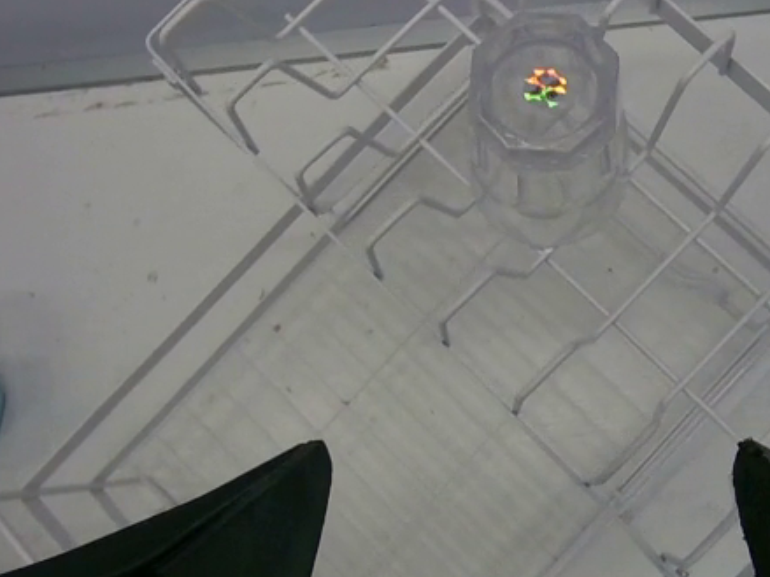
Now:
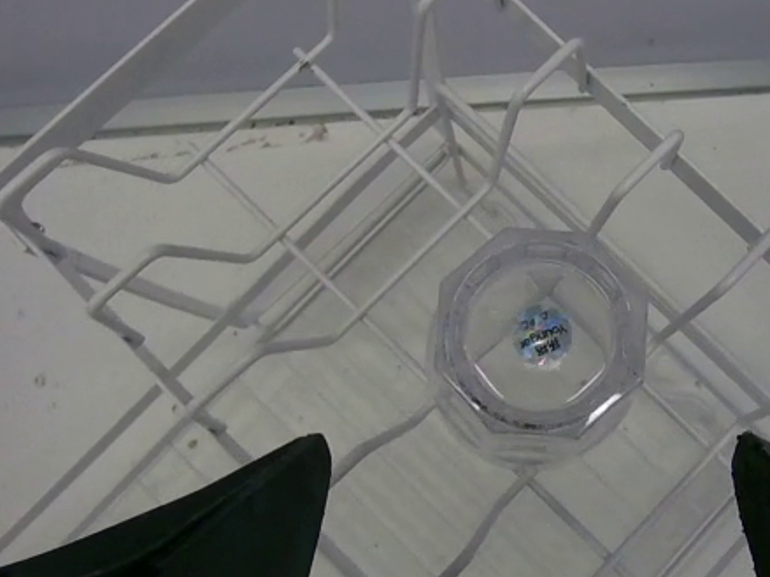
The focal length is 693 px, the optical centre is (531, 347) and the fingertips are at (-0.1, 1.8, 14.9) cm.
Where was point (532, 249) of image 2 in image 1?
[538, 32]
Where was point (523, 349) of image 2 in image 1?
[534, 98]
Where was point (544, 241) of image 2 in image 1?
[549, 24]
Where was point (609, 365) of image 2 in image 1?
[597, 109]
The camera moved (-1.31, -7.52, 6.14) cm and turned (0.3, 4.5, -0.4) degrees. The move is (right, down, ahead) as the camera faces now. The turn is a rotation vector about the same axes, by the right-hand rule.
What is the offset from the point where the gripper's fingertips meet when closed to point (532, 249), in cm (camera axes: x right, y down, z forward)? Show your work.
Match in image 1: (538, 32)
Lens distortion: small
With the camera's turn undone = (538, 32) rotated by (-0.3, -4.5, 0.4) degrees = (486, 36)
Parallax in y = 36 - 249 = -213 px
Pixels from centre = 36 - 347 = -311 px
Depth = (focal length × move down - pixels from centre × move ahead) / parallax = (693 × (-7.52) - (-311) × 6.14) / (-213) = (-5211.36 - (-1909.54)) / (-213) = -3301.82 / (-213) = 15.5 cm
Right of the camera = (x - centre x) × depth / focal length = (532 - 531) × 15.5 / 693 = 0.0 cm
Down from the camera = (y - centre y) × depth / focal length = (249 - 347) × 15.5 / 693 = -2.2 cm
From the fingertips = (right, down, depth) - fingertips = (0.0, -2.2, 15.5) - (-0.1, 1.8, 14.9) = (0.1, -4.0, 0.6) cm
Between the fingers? no
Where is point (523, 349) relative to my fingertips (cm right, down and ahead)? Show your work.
Match in image 1: (534, 98)
Lens distortion: small
With the camera's turn undone = (534, 98) rotated by (-0.3, -4.5, 0.4) degrees = (481, 101)
Parallax in y = 101 - 349 = -248 px
Pixels from centre = 101 - 347 = -246 px
Depth = (focal length × move down - pixels from centre × move ahead) / parallax = (693 × (-7.52) - (-246) × 6.14) / (-248) = (-5211.36 - (-1510.44)) / (-248) = -3700.92 / (-248) = 14.9 cm
Right of the camera = (x - centre x) × depth / focal length = (523 - 531) × 14.9 / 693 = -0.2 cm
Down from the camera = (y - centre y) × depth / focal length = (349 - 347) × 14.9 / 693 = 0.0 cm
From the fingertips = (right, down, depth) - fingertips = (-0.2, 0.0, 14.9) - (-0.1, 1.8, 14.9) = (-0.1, -1.8, 0.0) cm
Between the fingers? maybe
